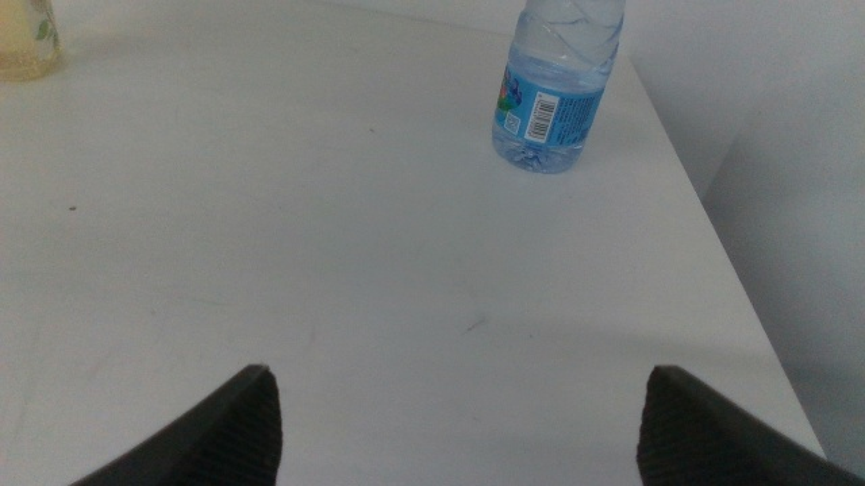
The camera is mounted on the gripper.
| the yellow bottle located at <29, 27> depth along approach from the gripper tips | 12.2 in |
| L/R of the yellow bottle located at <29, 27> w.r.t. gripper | left |
